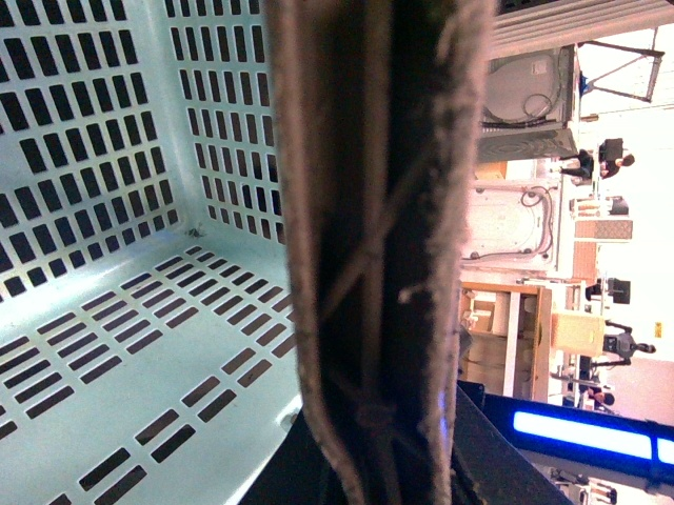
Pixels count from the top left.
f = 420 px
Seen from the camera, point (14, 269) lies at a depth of 0.146 metres.
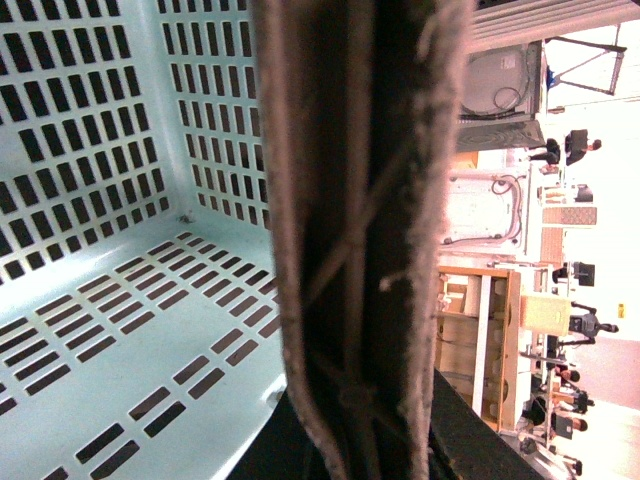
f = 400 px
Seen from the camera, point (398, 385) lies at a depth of 0.058 metres.
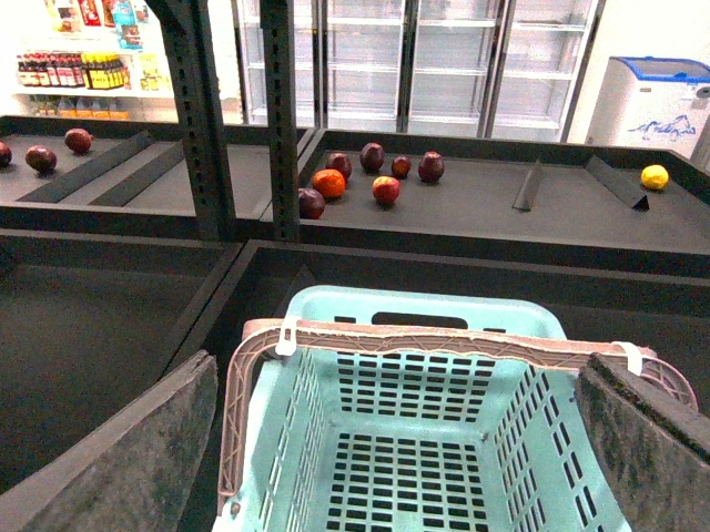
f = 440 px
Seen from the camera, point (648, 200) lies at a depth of 1.252 metres.
